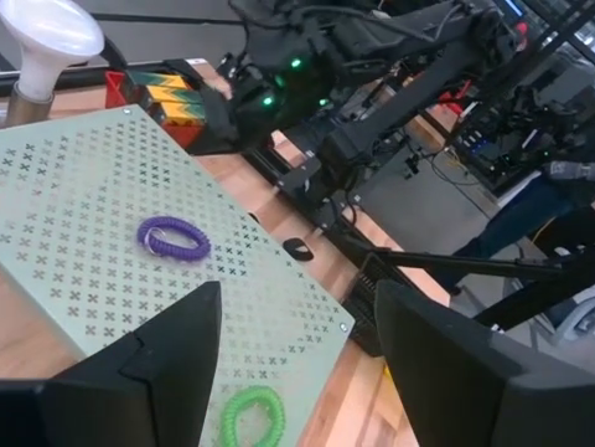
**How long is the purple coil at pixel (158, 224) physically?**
0.060 m

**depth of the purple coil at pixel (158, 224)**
0.323 m

